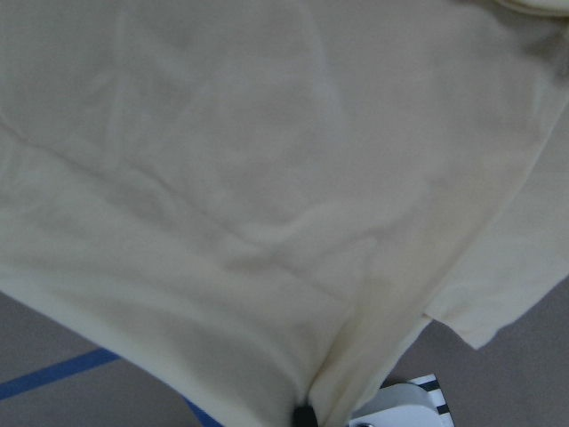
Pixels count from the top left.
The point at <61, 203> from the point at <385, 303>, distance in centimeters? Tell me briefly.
About 14.8 centimetres, straight-line.
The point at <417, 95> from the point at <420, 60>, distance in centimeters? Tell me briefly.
About 1.4 centimetres, straight-line.
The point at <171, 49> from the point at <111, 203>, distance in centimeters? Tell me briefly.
About 7.0 centimetres, straight-line.
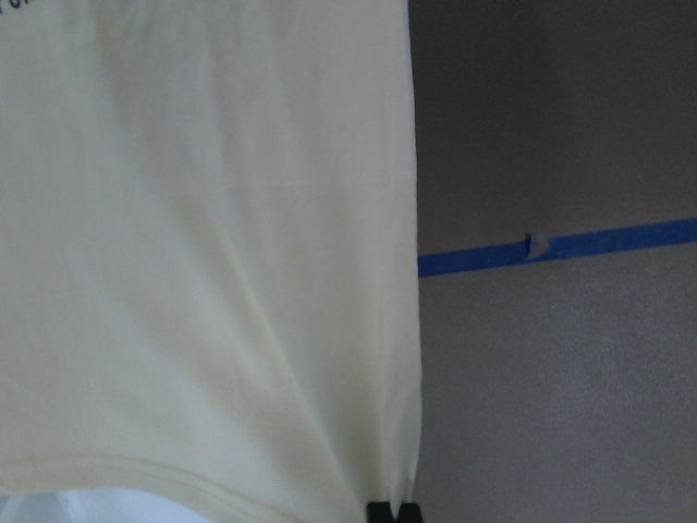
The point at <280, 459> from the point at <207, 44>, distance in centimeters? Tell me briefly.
About 17.4 centimetres, straight-line.
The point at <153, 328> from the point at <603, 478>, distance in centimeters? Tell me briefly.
About 23.5 centimetres, straight-line.
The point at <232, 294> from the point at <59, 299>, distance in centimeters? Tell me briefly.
About 10.4 centimetres, straight-line.
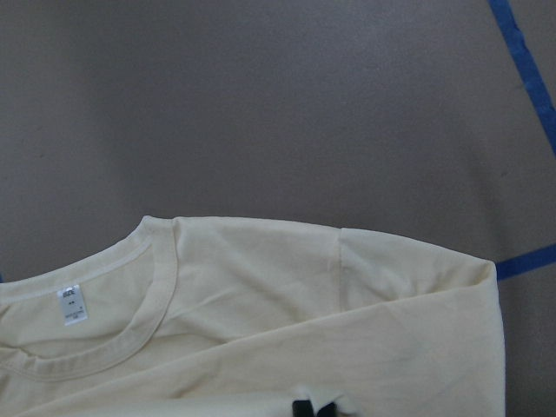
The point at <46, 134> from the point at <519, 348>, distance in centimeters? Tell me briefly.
About 35.2 centimetres, straight-line.
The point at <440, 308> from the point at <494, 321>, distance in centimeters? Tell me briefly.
About 3.0 centimetres, straight-line.
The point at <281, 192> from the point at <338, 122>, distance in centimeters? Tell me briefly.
About 5.8 centimetres, straight-line.
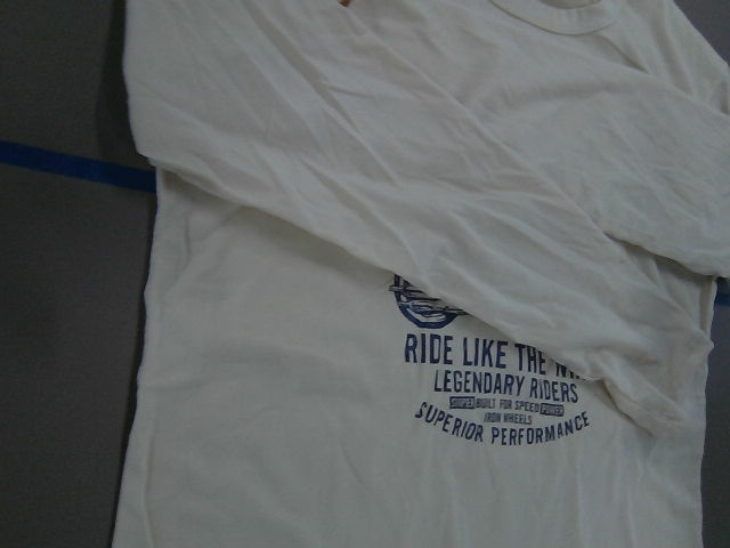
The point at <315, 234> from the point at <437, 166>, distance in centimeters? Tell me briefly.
About 9.0 centimetres, straight-line.
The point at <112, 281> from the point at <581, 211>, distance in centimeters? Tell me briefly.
About 29.1 centimetres, straight-line.
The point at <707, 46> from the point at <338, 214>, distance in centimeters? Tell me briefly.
About 37.2 centimetres, straight-line.
